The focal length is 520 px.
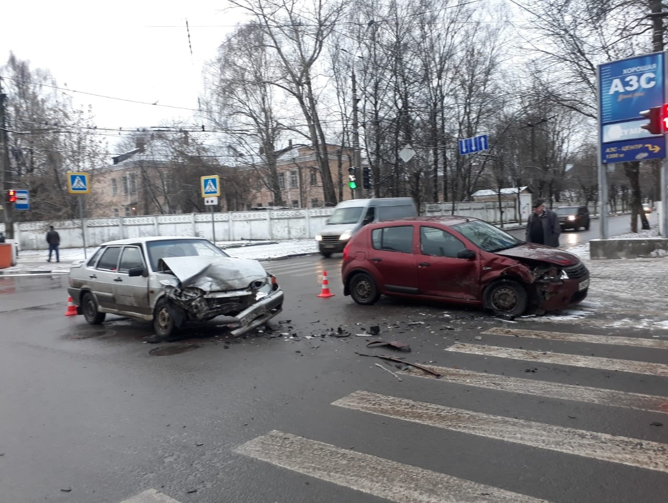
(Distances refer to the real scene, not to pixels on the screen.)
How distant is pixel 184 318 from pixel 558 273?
18.7 ft

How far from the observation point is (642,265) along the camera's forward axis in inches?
519

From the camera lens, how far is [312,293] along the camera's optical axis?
11922mm

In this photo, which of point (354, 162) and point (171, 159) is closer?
point (354, 162)

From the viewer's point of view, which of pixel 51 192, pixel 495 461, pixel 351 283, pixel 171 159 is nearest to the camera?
pixel 495 461

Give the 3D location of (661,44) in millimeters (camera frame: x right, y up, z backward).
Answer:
(9290, 5874, -14805)

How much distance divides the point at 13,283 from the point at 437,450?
19379mm

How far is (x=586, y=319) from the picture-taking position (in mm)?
7891

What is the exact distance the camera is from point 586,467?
11.4 feet

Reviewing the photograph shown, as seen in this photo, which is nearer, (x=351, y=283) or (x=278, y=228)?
(x=351, y=283)

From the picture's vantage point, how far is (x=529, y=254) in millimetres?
8234

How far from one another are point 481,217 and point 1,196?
36.6 m

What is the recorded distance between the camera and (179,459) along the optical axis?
3.95m

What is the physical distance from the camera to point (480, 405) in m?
4.69

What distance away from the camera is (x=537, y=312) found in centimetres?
810

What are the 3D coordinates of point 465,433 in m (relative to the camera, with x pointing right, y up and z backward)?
(1.04, -1.44, -4.12)

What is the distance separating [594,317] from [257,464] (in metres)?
6.24

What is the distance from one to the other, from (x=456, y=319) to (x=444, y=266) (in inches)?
37.2

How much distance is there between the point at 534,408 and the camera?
4.55 m

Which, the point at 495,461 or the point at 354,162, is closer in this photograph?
the point at 495,461

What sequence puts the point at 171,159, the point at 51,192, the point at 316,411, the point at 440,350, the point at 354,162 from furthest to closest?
the point at 171,159
the point at 51,192
the point at 354,162
the point at 440,350
the point at 316,411

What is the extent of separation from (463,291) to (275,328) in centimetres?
312

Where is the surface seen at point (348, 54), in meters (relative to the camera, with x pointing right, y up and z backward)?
(0.93, 12.35, -32.69)
